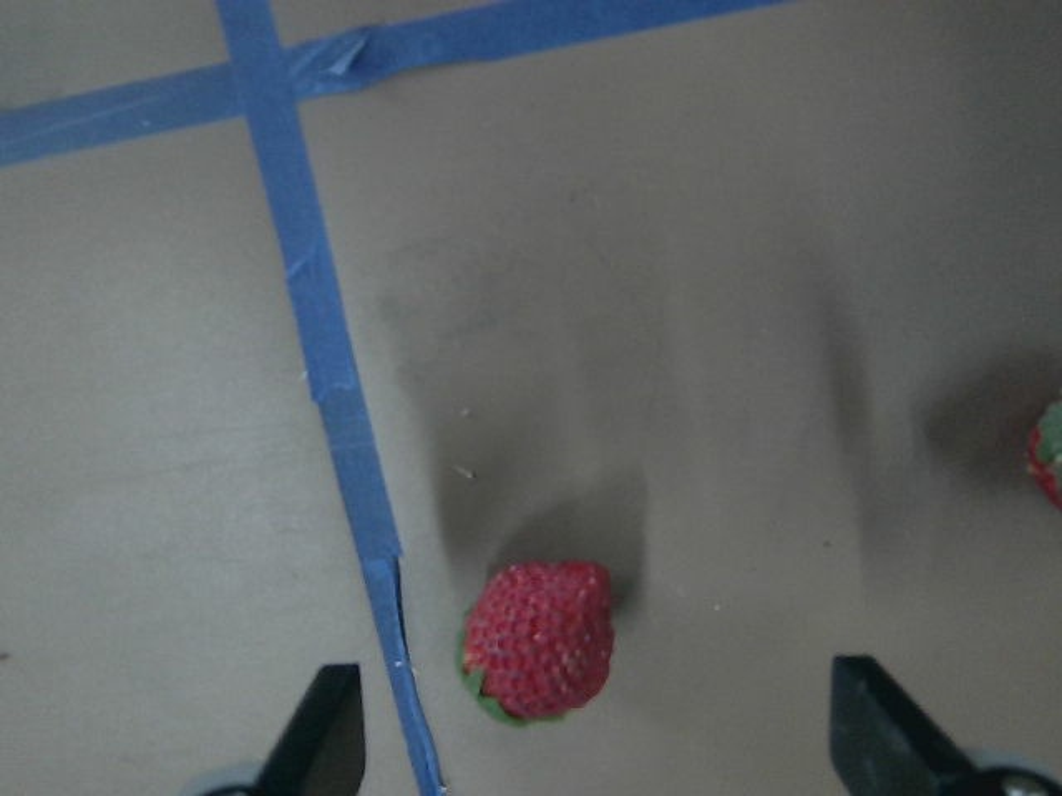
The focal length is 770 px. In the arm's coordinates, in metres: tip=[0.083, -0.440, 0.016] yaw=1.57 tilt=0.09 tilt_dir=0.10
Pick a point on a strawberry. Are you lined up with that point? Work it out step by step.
Strawberry: pixel (536, 642)
Going straight down, the gripper lands at: (592, 677)
Gap right in the image ≈ -0.011 m
Gap up in the image ≈ 0.012 m
Image right, in the arm's axes = (cos(yaw), sin(yaw)) = (cos(1.57), sin(1.57)) = (0.001, 1.000)
Image up, in the arm's axes = (-sin(yaw), cos(yaw)) = (-1.000, 0.001)
Move = gap right × image right + gap up × image up = -0.011 × (0.001, 1.000) + 0.012 × (-1.000, 0.001) = (-0.012, -0.011) m
Target = tip + move = (0.083, -0.440) + (-0.012, -0.011) = (0.071, -0.451) m
Length of the move = √((-0.012)² + (-0.011)²) = 0.016 m
Lined up (within 0.02 m)? 0.016 < 0.02, so yes
